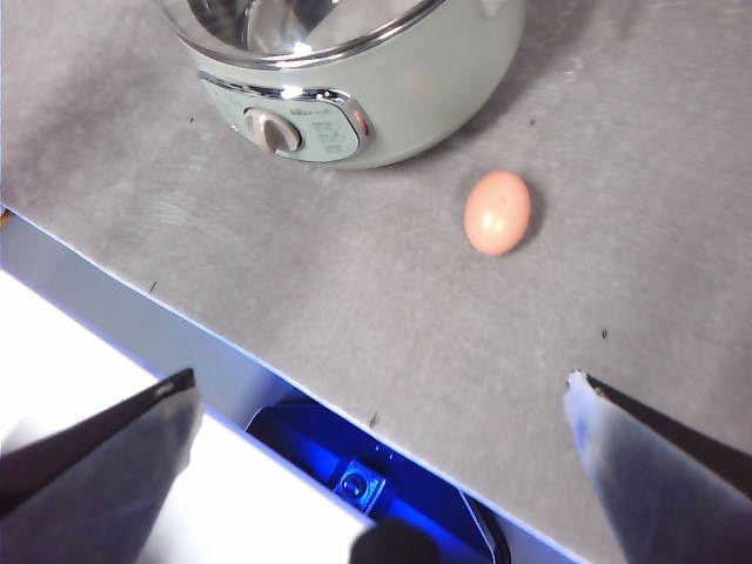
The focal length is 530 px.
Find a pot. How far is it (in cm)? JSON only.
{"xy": [400, 82], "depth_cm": 31.7}
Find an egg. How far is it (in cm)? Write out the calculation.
Pixel: (496, 213)
Edges: (497, 170), (497, 255)
Apparent size = 255 - 170 = 85 px
True size ≈ 5.8 cm
Depth = focal length × true size / apparent size = 530 × 5.8 / 85 = 36.2 cm
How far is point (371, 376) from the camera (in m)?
0.37
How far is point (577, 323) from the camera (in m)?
0.35
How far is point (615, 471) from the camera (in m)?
0.11
